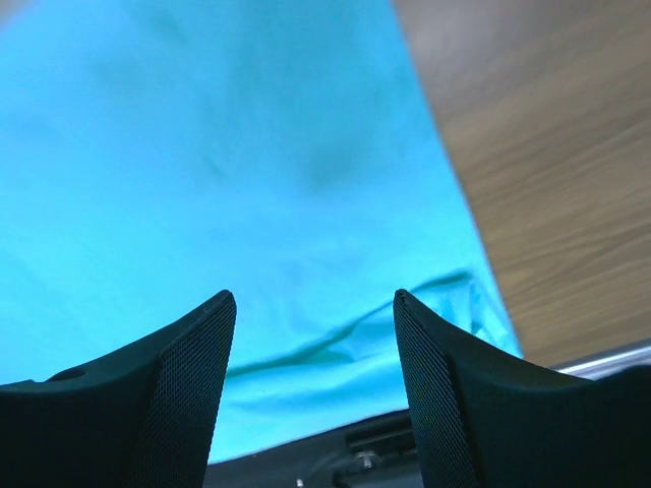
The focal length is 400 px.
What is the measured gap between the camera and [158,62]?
15.3 cm

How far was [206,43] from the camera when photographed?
0.489 ft

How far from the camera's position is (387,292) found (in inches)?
9.64

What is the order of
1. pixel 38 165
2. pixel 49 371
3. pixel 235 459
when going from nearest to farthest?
pixel 38 165 < pixel 49 371 < pixel 235 459

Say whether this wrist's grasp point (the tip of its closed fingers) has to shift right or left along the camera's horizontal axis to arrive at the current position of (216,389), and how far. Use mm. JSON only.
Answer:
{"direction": "left", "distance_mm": 29}

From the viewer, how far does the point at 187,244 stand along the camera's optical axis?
0.700 feet

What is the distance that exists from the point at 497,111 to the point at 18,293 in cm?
27.7

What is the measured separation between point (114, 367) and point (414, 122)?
5.75 inches

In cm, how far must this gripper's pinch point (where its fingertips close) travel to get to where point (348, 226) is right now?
7.0

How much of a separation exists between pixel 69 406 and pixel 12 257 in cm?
20.8

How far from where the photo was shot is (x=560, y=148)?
0.186 meters

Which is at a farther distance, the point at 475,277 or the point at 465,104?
the point at 475,277

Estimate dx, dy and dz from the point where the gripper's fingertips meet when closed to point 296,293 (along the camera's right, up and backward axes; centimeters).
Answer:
(-1.3, -0.9, -9.3)

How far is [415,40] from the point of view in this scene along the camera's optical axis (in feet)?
0.496

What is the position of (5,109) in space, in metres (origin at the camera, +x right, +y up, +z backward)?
(-0.132, 0.056, -0.162)

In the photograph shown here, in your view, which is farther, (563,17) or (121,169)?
(121,169)

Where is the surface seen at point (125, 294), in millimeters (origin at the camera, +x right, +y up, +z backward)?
(-121, -29, -236)

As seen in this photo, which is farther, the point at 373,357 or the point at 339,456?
the point at 339,456

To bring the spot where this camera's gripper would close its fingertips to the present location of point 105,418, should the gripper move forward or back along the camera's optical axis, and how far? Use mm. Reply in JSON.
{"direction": "back", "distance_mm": 85}

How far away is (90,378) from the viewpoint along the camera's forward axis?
0.233 feet

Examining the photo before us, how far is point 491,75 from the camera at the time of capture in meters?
0.161

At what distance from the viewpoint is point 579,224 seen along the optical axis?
0.216m

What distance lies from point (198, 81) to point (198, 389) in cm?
11.7

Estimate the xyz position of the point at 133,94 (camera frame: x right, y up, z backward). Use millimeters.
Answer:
(-79, 62, -160)

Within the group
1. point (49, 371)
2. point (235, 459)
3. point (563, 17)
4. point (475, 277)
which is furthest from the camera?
point (235, 459)

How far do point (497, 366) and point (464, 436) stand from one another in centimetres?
1.5

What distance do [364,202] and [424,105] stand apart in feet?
0.179
